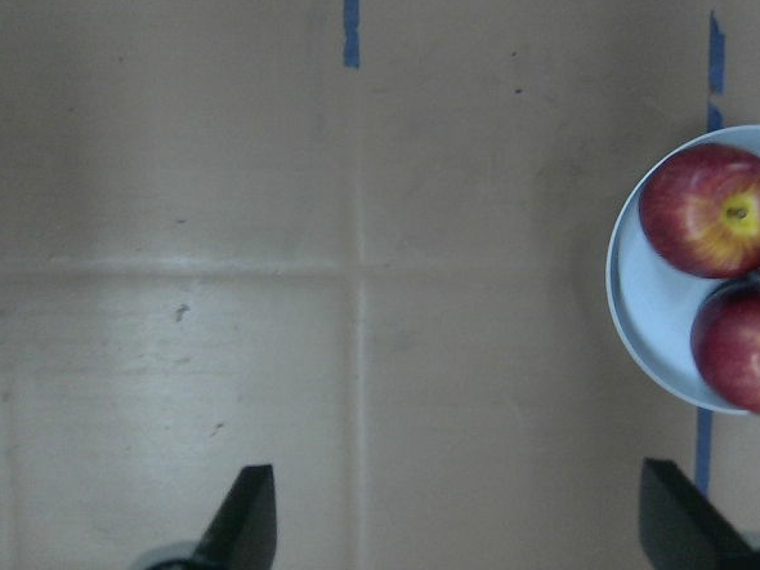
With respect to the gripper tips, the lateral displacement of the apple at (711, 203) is 0.147m to the right.
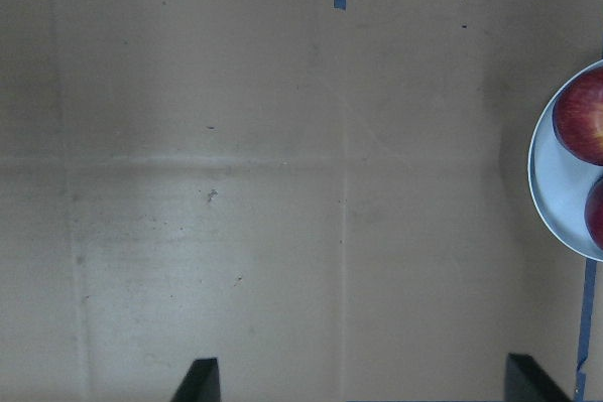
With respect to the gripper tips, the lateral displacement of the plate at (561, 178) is 0.195m to the right.
